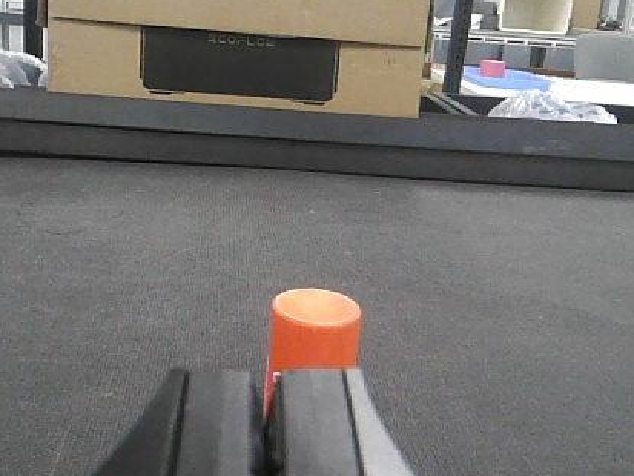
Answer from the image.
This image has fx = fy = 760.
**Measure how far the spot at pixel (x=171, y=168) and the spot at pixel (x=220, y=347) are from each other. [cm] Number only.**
43.9

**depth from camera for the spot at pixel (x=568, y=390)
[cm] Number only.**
48.8

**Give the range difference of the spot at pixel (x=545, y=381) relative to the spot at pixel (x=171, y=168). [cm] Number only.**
-38.8

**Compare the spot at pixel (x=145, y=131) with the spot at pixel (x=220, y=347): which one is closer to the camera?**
spot at pixel (x=220, y=347)

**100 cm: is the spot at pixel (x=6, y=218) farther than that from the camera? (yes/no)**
no

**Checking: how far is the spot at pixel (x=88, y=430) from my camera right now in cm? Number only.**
39.0

